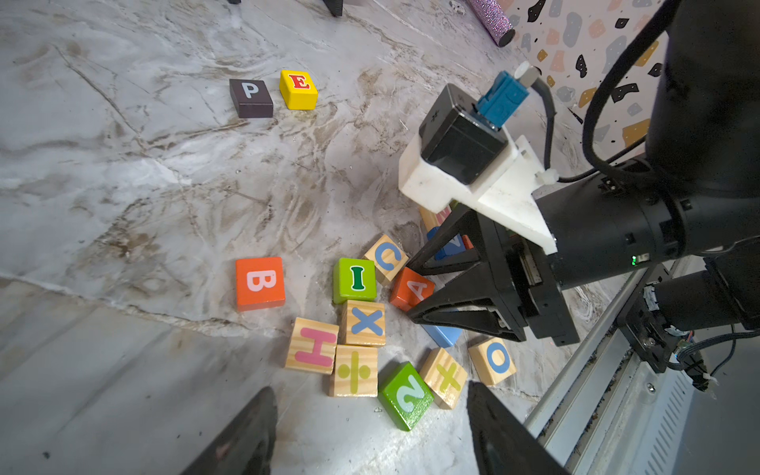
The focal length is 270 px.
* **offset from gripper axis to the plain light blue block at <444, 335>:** right: 5.6 centimeters, down: 6.8 centimeters
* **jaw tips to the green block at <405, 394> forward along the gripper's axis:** 5.7 centimeters
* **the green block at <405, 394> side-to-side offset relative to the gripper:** right: 2.0 centimeters
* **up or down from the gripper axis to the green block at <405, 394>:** down
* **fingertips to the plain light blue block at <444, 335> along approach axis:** 9.9 centimeters
